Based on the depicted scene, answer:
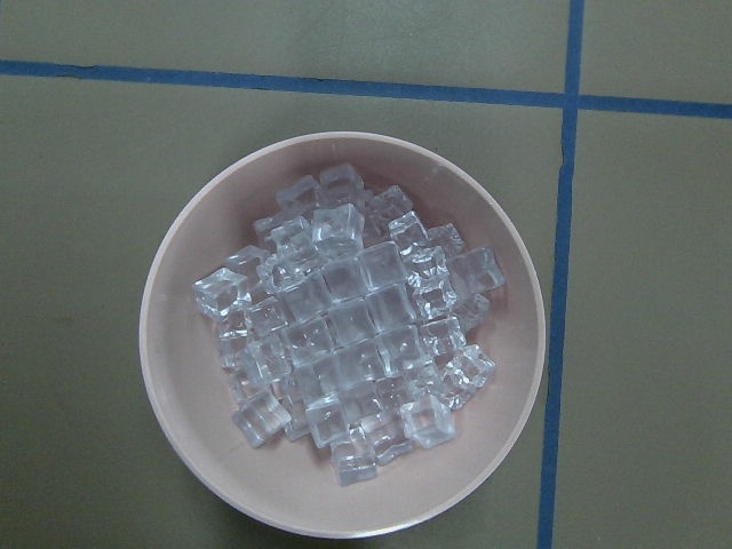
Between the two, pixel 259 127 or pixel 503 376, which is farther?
pixel 259 127

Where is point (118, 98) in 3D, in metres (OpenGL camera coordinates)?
(-0.172, 0.120, -0.364)

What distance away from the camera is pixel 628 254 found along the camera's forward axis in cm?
35.9

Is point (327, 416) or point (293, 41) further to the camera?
point (293, 41)

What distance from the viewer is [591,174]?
36.0 centimetres

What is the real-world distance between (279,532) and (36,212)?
0.901ft

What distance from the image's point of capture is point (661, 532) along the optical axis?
35.5 cm

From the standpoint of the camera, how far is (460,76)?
36.2 cm

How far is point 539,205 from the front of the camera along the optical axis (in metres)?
0.360

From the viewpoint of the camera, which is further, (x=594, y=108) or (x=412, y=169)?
(x=594, y=108)

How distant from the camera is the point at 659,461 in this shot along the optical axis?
0.356 metres

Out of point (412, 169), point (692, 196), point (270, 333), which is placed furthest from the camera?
point (692, 196)

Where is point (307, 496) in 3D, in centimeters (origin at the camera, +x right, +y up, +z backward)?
(-3.3, -12.4, -29.2)

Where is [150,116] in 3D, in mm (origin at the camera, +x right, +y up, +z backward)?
(-149, 108, -363)

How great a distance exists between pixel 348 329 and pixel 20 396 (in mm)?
240

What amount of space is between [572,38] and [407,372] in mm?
254

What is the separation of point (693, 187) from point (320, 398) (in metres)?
0.287

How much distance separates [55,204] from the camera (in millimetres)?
363

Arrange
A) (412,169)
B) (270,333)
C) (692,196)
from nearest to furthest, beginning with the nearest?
(412,169) → (270,333) → (692,196)

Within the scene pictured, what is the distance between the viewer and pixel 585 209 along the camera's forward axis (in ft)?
1.180

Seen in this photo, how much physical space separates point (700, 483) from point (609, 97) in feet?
0.882

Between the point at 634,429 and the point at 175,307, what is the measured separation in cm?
30.6

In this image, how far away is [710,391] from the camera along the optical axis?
357 millimetres
